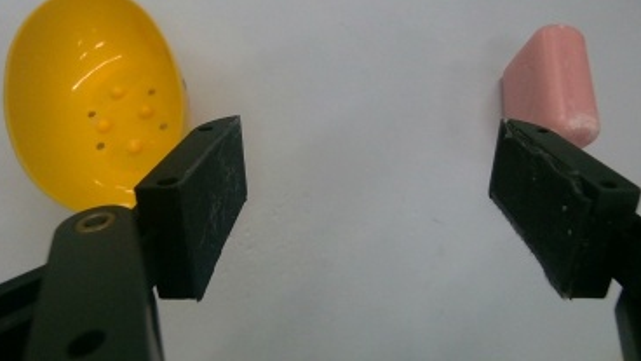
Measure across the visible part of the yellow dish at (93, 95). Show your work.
Real span ≈ 9.5 cm
Edge pixels: (31, 179), (148, 16)
Span in the image = √((148 − 31)² + (179 − 16)²) = 201 px
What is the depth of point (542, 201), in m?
0.087
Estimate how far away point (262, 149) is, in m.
0.227
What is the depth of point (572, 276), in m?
0.078
